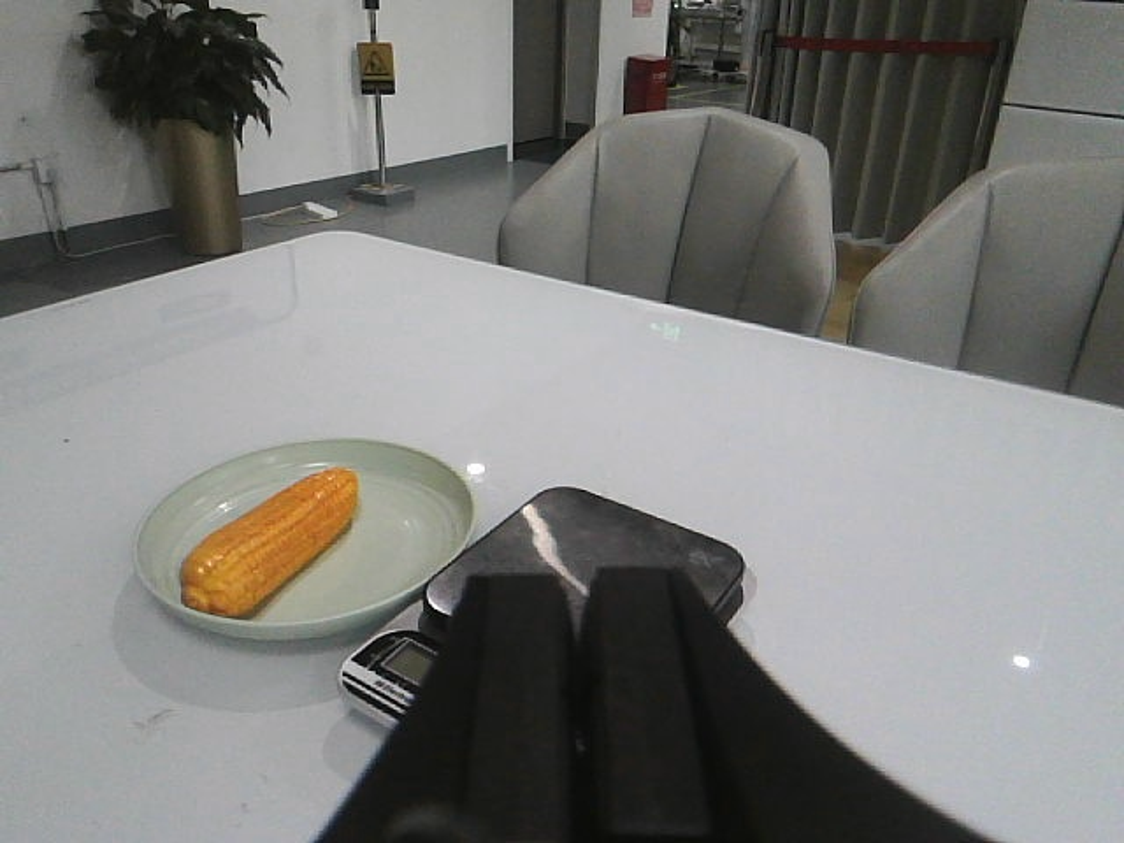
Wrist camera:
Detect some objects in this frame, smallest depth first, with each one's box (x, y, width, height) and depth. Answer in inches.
1. orange corn cob: [181, 467, 177, 149], 18.2 in
2. black digital scale: [339, 486, 416, 241], 19.7 in
3. light green plate: [135, 439, 339, 200], 22.3 in
4. grey chair: [848, 158, 276, 248], 40.5 in
5. grey chair: [499, 109, 335, 225], 47.5 in

